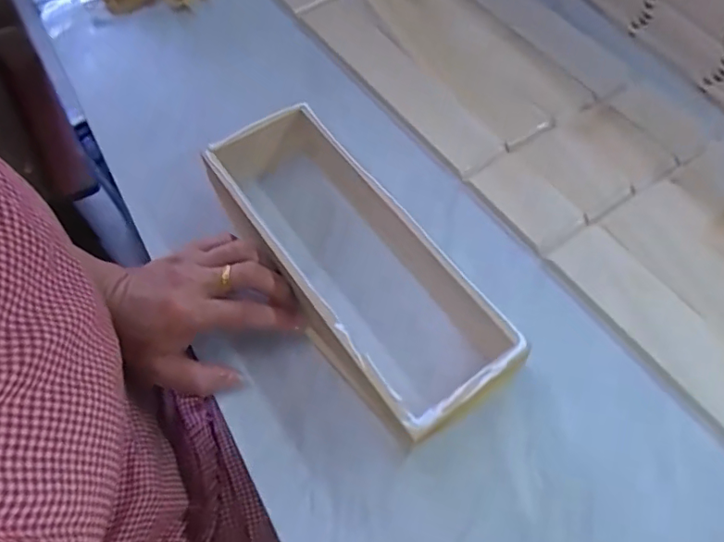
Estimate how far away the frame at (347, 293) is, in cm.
42.1
